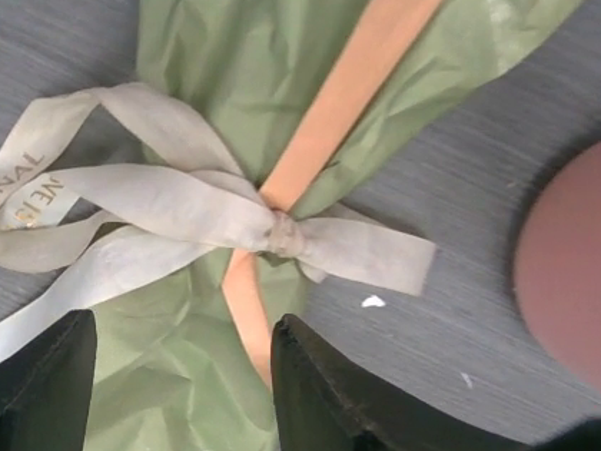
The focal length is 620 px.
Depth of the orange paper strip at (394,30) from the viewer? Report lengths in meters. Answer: approx. 0.207 m
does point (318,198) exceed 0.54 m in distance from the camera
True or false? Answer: false
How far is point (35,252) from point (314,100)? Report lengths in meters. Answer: approx. 0.141 m
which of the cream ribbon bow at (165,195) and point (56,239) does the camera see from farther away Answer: point (56,239)
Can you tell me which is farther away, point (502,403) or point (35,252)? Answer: point (502,403)
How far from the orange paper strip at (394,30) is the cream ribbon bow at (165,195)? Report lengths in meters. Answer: approx. 0.094 m
